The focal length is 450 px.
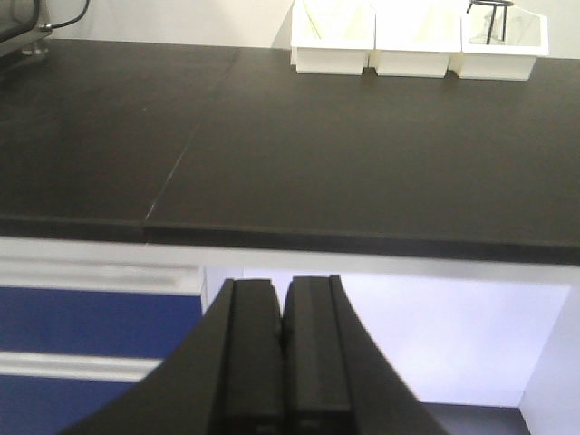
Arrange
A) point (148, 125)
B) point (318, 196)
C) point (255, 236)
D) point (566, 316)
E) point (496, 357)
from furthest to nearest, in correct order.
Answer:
1. point (496, 357)
2. point (566, 316)
3. point (148, 125)
4. point (318, 196)
5. point (255, 236)

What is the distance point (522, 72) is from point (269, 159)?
23.64 inches

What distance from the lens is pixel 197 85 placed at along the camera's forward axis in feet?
2.578

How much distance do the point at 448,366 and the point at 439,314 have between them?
0.162 meters

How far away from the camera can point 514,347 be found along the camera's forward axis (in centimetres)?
96.1

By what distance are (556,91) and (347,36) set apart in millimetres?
397

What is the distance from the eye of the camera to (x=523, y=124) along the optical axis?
0.685 m

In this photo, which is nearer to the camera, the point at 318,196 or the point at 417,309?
the point at 318,196

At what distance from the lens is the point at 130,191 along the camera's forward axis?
1.554ft

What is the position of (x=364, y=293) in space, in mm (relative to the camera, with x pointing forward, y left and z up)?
(912, -170, -196)

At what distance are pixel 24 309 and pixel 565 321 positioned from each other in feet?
3.062

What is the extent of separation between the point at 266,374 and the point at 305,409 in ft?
0.043

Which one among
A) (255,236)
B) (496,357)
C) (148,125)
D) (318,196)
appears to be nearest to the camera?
(255,236)

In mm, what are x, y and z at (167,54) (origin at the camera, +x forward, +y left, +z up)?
(968, 247, 307)

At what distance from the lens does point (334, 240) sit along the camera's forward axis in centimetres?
42.0

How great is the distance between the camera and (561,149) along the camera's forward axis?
614mm

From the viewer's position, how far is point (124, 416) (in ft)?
0.218

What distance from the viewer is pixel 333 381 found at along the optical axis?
8.0 cm

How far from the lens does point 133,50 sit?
987 mm

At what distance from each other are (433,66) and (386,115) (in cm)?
25.2

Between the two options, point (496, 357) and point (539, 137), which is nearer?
point (539, 137)

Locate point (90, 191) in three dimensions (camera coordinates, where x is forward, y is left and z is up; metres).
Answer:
(0.471, 0.201, 0.006)

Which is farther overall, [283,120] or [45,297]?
[283,120]
